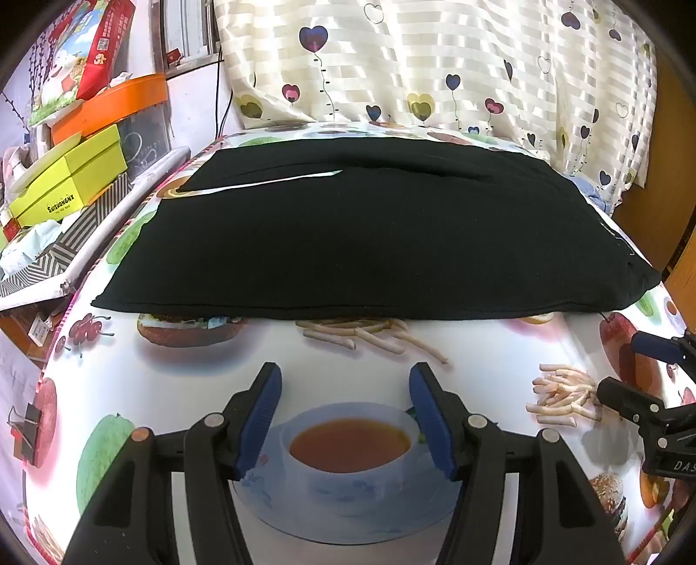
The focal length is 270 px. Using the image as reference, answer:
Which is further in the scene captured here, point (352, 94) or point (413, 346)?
point (352, 94)

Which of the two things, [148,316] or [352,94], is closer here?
[148,316]

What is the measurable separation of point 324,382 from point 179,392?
0.078 m

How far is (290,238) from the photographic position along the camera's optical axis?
0.189m

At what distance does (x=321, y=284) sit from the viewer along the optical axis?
158mm

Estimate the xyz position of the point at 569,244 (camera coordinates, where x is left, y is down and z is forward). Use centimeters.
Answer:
(-22.2, -5.3, 18.9)

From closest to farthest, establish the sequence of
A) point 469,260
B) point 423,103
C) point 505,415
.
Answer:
point 505,415
point 469,260
point 423,103

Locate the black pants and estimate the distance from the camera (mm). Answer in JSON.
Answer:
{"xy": [370, 243], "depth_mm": 184}

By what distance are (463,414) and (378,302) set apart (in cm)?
8.3

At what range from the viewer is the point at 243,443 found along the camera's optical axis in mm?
67

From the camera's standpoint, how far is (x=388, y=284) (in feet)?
0.521

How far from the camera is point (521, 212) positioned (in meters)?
0.219

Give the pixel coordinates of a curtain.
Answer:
(435, 65)

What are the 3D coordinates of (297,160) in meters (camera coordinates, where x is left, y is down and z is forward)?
(0.055, -0.165, 0.284)

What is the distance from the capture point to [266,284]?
0.523ft

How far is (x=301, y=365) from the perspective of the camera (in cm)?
12.9

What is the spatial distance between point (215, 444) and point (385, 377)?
0.277 ft

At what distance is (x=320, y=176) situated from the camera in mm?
260

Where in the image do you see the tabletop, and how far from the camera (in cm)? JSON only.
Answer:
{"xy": [209, 378], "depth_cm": 12.2}
